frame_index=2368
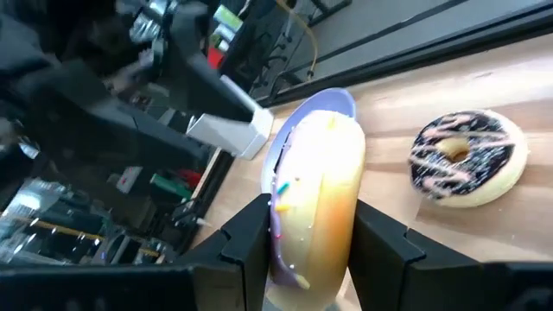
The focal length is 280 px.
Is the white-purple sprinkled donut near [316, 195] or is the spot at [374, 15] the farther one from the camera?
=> spot at [374, 15]
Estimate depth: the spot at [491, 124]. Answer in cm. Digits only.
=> 20.7
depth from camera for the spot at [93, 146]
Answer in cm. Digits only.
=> 14.9
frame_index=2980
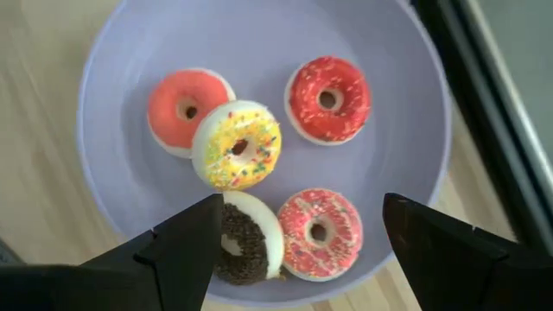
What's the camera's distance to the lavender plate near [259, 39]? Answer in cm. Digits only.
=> 17.0
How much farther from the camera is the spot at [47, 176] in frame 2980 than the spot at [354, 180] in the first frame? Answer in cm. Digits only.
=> 7.5
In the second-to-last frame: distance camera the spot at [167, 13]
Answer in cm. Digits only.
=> 19.4
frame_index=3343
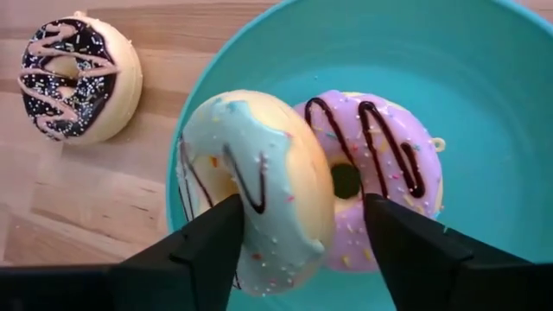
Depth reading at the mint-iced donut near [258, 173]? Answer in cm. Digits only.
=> 9.2
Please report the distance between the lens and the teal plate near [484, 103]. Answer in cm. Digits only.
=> 12.9
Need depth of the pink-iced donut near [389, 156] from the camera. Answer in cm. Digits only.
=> 10.6
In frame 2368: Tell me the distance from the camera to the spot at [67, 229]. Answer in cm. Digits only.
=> 287.2
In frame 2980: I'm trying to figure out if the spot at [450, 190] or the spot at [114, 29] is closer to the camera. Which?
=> spot at [114, 29]
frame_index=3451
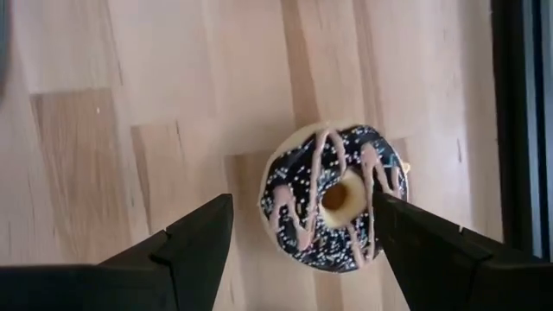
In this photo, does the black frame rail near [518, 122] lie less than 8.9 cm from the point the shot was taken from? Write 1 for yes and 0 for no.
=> 0
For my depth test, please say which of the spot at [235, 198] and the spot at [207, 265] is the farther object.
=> spot at [235, 198]
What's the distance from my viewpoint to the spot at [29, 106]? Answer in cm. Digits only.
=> 14.0
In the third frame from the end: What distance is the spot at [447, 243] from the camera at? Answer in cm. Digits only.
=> 7.2
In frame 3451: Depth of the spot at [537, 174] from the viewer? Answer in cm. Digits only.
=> 18.0
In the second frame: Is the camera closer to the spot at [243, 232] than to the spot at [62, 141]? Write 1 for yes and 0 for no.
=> 1
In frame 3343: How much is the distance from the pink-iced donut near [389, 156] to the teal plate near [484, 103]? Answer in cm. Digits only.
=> 6.2
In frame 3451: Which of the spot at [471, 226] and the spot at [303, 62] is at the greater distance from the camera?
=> spot at [471, 226]
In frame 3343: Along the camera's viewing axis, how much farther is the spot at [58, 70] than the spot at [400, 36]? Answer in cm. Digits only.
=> 5.3
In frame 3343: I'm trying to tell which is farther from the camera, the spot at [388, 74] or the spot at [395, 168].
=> spot at [388, 74]
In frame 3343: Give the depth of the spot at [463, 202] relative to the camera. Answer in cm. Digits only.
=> 13.2
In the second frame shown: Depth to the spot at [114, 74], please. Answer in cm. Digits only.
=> 14.9
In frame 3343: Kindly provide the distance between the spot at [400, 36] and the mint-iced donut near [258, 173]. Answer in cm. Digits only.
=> 9.3
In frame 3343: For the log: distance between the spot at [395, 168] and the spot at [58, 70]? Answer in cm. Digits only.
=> 21.1
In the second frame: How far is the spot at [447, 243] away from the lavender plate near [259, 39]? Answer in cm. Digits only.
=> 14.7
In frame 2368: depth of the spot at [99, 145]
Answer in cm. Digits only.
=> 14.7
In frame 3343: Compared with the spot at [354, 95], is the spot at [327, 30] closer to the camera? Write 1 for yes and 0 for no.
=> 0
